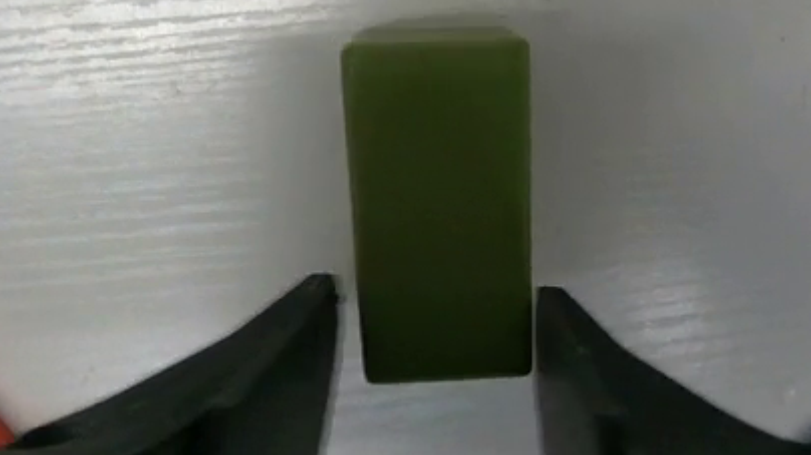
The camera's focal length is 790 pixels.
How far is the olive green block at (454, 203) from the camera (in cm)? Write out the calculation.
Physical size ≈ 2.9 cm
Edge pixels: (351, 204), (528, 203)
Size in pixels = sqrt((528 - 351)^2 + (204 - 203)^2) = 177 px
Depth = focal length * physical size / size in pixels = 790 * 2.9 / 177 = 12.9 cm
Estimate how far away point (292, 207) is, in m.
0.160
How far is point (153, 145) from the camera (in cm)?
15.4
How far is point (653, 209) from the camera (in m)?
0.167
